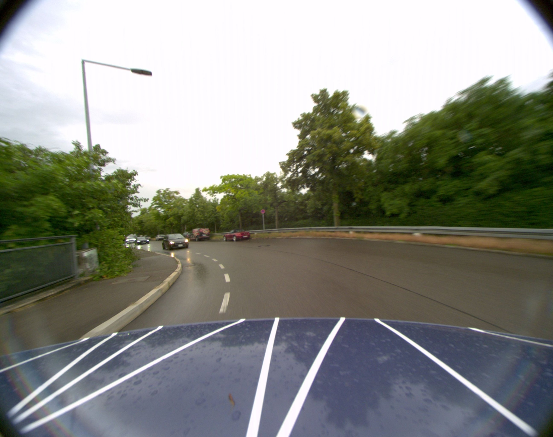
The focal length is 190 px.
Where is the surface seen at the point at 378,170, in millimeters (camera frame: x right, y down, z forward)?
(7301, -3612, 14014)

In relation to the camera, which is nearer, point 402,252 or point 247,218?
point 402,252

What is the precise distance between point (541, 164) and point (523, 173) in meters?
2.30

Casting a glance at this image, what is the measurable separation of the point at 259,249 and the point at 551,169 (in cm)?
1304

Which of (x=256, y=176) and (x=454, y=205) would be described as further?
(x=256, y=176)

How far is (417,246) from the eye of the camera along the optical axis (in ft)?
28.4

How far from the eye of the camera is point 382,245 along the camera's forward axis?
9944mm

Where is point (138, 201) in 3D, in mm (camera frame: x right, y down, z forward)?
(-6849, -930, 9592)

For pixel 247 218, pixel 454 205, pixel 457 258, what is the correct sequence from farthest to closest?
1. pixel 247 218
2. pixel 454 205
3. pixel 457 258

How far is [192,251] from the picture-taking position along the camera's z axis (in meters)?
15.1

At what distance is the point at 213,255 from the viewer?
1217 cm

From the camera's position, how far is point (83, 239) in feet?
21.1

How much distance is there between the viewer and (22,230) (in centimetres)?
474

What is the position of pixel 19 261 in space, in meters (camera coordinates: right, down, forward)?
(-5.82, 0.91, 4.38)

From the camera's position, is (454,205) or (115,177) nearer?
(115,177)

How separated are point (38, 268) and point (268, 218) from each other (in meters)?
22.8

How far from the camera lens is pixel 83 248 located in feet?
19.6

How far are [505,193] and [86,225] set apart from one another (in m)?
16.1

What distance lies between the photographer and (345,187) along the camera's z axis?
1525 cm

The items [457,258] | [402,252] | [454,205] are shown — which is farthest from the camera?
[454,205]

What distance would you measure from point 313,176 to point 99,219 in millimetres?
13695

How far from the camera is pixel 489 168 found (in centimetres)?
868

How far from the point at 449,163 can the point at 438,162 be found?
2.08m
